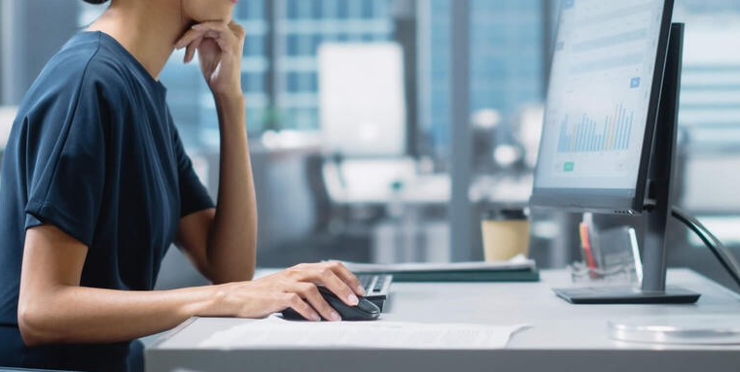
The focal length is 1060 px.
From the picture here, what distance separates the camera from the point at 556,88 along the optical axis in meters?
1.93

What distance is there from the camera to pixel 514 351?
3.89 ft

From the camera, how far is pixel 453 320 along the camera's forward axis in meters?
1.47

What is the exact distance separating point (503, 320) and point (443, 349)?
31 centimetres

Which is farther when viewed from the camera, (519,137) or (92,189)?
(519,137)

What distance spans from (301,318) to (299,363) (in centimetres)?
20

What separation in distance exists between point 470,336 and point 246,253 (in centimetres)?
87

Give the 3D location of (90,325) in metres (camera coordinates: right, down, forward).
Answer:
(-0.39, 0.19, 1.46)

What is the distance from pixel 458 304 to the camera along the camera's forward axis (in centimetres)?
164

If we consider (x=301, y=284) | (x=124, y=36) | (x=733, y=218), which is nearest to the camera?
(x=301, y=284)

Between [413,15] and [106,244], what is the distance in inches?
86.7

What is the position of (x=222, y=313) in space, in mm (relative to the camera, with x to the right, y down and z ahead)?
(-200, 172, 1430)

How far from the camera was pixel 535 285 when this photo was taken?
6.27 feet

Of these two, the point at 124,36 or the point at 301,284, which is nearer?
the point at 301,284

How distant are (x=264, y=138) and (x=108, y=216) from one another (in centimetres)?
209

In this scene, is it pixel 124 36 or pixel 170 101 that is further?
pixel 170 101

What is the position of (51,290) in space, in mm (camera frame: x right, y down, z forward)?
(-438, 144, 1445)

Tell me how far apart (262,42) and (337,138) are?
1.39 ft

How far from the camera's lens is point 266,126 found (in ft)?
11.9

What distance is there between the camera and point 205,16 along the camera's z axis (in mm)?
1807

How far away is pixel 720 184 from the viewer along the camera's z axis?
353cm

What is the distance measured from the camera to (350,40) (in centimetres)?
364

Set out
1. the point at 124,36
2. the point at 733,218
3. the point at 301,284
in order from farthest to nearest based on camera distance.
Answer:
the point at 733,218, the point at 124,36, the point at 301,284
